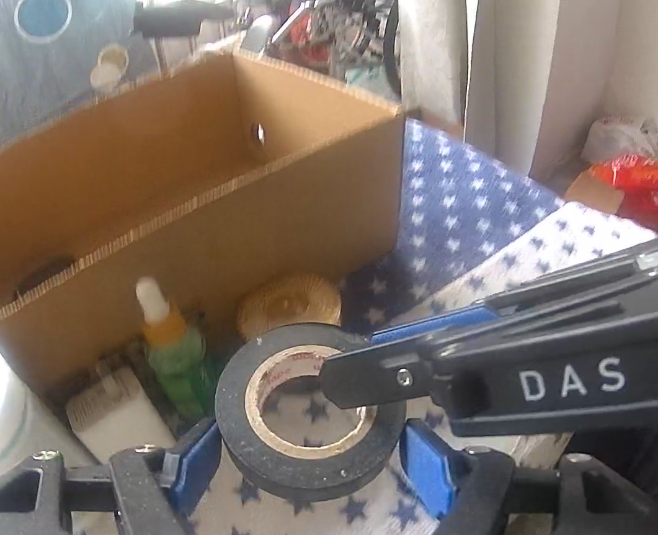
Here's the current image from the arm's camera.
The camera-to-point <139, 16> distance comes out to 121.1 cm.
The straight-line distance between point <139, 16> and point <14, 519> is 152.4 cm.
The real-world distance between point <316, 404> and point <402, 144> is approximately 17.1 cm.
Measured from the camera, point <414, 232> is 37.5 cm away.
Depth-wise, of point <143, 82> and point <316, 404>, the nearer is point <316, 404>.
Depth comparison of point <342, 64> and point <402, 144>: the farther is point <342, 64>.
